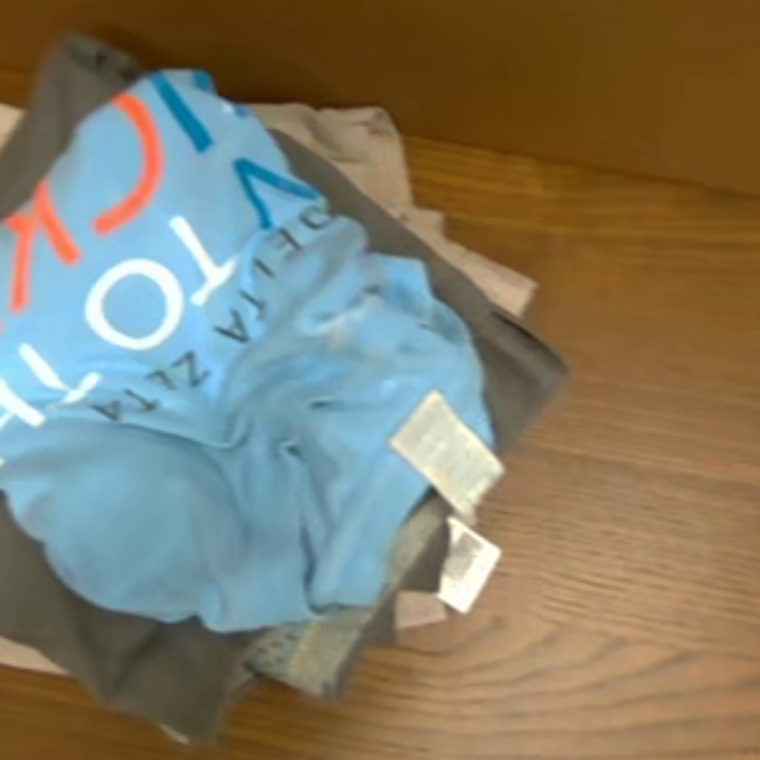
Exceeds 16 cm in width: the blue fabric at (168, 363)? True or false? True.
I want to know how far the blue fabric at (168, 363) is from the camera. Looks like 33.5 cm.
